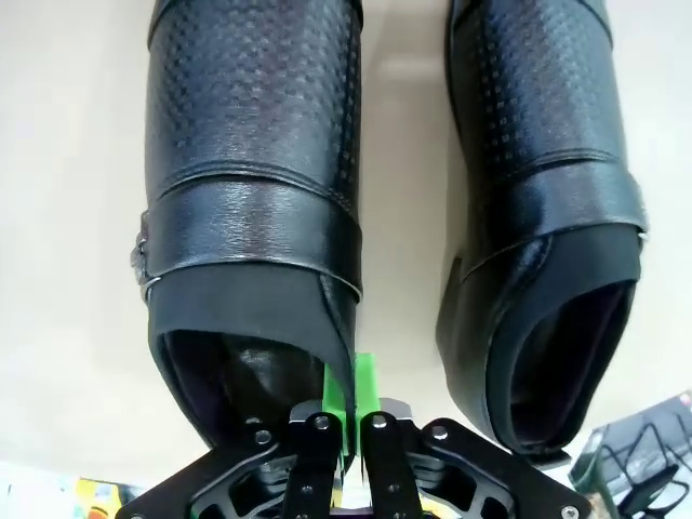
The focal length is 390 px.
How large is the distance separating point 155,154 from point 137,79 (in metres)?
0.077

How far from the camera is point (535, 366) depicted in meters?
0.165

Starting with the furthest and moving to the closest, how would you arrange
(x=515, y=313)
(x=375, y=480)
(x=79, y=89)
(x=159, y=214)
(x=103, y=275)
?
1. (x=103, y=275)
2. (x=79, y=89)
3. (x=515, y=313)
4. (x=159, y=214)
5. (x=375, y=480)

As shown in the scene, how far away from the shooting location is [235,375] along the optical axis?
0.444 ft

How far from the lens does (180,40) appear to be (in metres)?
0.108

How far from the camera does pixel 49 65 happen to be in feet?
0.443

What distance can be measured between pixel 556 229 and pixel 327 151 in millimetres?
73

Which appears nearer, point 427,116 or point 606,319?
point 606,319

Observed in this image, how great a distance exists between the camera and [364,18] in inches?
5.82

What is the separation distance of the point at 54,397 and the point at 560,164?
33.6 centimetres

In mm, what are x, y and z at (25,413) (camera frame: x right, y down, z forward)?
(-267, 124, 231)

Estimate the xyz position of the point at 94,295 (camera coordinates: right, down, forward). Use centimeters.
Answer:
(-14.4, 1.7, 19.4)

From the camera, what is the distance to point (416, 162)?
181 mm

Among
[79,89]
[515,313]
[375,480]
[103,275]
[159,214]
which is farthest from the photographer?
[103,275]

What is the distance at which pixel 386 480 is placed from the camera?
8.0cm

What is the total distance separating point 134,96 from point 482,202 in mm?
159

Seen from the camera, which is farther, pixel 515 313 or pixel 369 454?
pixel 515 313

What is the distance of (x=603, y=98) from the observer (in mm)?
113

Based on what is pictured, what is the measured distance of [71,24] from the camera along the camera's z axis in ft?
0.421

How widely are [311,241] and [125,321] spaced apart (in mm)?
164

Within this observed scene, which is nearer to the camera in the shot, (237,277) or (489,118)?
(237,277)

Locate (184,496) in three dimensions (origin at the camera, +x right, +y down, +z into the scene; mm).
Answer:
(-38, 55, 76)

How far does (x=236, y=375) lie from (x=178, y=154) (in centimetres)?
8.0
